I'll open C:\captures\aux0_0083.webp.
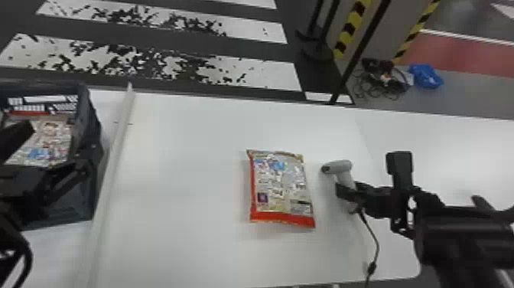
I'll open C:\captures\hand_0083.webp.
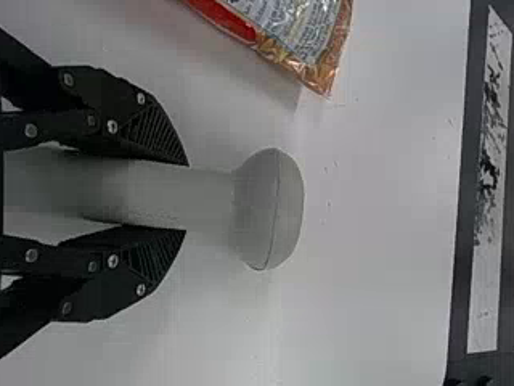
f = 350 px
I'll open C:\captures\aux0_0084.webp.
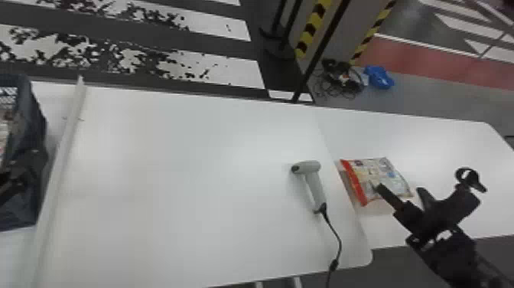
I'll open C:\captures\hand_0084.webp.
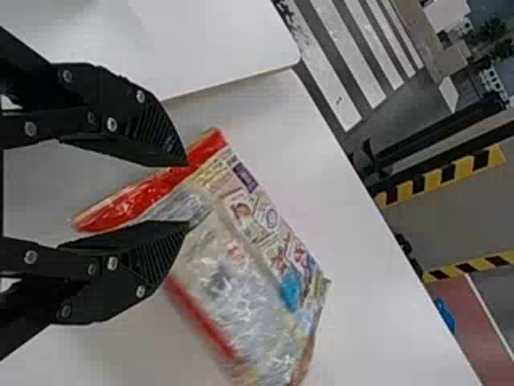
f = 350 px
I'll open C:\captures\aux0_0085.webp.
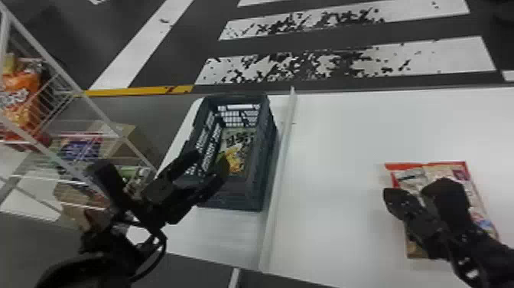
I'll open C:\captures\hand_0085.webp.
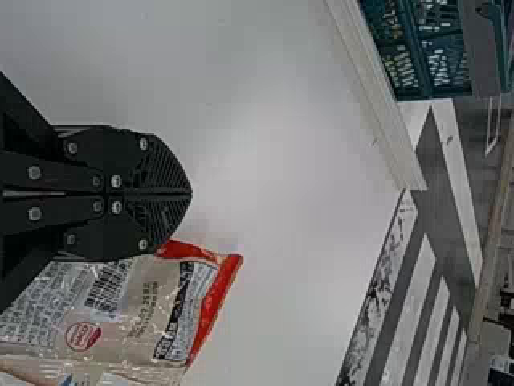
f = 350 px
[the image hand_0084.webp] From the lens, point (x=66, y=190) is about 10.8 inches away.
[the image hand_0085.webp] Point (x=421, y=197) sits 114.8 inches from the camera.
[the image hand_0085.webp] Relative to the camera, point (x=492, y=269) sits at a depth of 221.7 inches.
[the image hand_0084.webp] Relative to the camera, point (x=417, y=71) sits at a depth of 189.3 inches.
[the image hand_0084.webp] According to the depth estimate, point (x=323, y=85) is 93.8 inches from the camera.
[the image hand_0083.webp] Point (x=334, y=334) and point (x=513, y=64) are 118.0 inches apart.
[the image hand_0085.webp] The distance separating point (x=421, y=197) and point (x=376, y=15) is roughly 112.7 inches.
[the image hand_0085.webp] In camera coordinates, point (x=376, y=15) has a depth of 14.9 inches.
